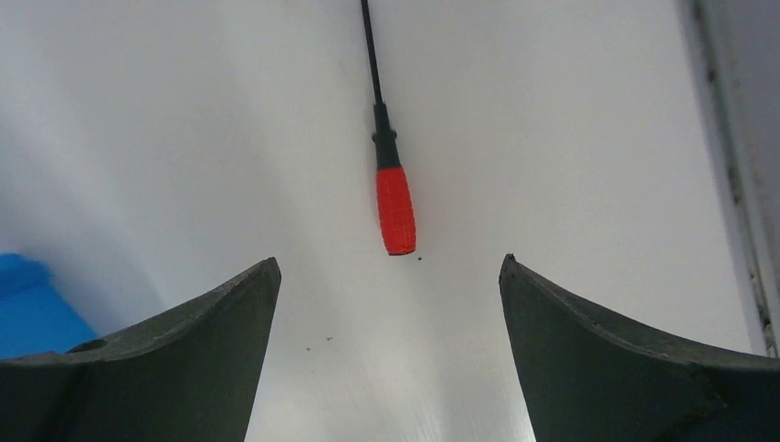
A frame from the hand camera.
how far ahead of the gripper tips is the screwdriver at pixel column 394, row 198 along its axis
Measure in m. 0.097
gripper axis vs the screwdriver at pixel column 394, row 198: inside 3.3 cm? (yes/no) no
